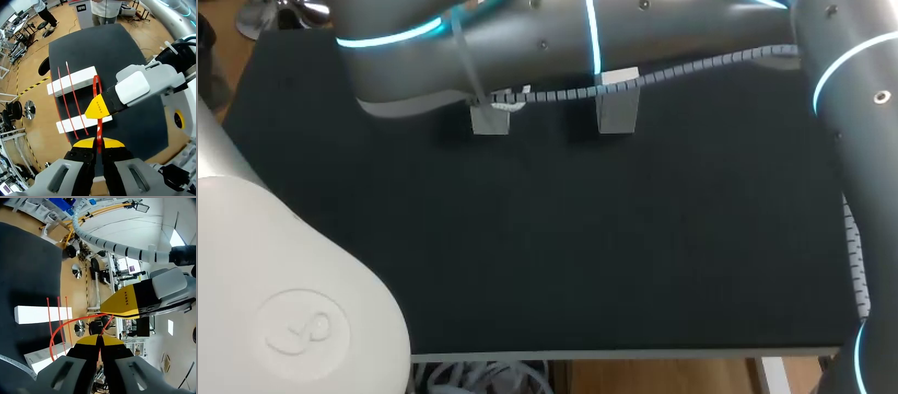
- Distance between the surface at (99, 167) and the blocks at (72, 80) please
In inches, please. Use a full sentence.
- The 3D distance between the surface at (99, 167) and the blocks at (72, 80) comes to 23.1 inches.
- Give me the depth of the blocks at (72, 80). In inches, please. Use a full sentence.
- The blocks at (72, 80) lies at roughly 16.3 inches from the camera.
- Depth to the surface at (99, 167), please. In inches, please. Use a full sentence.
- From the lens, the surface at (99, 167) is about 18.1 inches away.
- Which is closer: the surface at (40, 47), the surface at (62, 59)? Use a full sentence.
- Out of the surface at (40, 47) and the surface at (62, 59), closest to the camera is the surface at (62, 59).
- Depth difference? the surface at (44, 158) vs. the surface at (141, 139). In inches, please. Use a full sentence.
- Measured from the camera, the surface at (44, 158) sits behind the surface at (141, 139) by 29.0 inches.
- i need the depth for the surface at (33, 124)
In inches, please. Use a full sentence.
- The surface at (33, 124) lies at roughly 50.7 inches from the camera.
